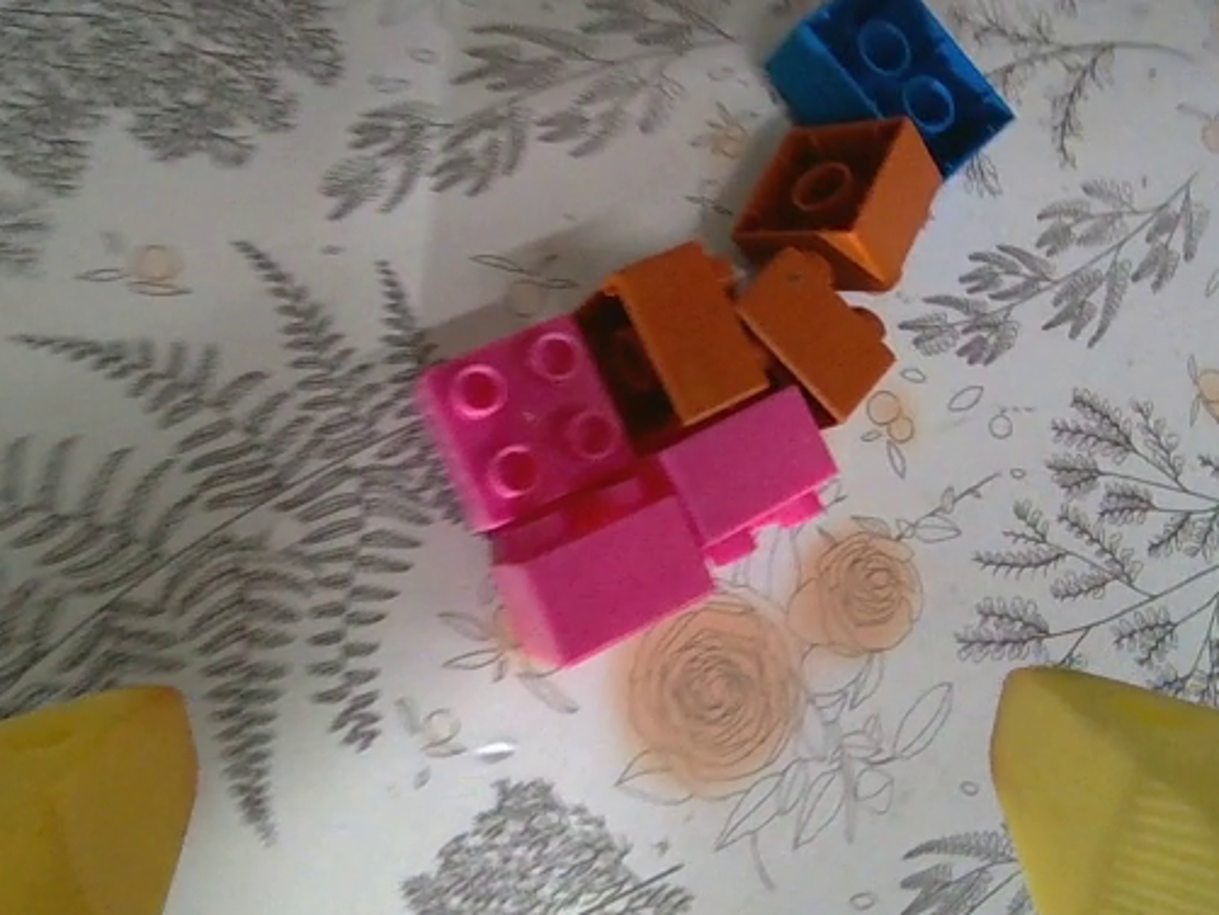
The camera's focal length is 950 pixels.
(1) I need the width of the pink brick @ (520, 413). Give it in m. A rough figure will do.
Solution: For the pink brick @ (520, 413), the width is 0.03 metres.
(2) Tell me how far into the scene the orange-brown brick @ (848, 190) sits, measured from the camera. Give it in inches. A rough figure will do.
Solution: Relative to the camera, the orange-brown brick @ (848, 190) sits at a depth of 8 inches.
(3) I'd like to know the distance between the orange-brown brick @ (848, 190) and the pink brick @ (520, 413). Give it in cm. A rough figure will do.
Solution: The straight-line distance between the orange-brown brick @ (848, 190) and the pink brick @ (520, 413) is 8 centimetres.
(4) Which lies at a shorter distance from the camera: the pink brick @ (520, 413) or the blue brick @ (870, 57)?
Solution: Looking at the pink brick @ (520, 413) and the blue brick @ (870, 57), the camera sits closer to the pink brick.
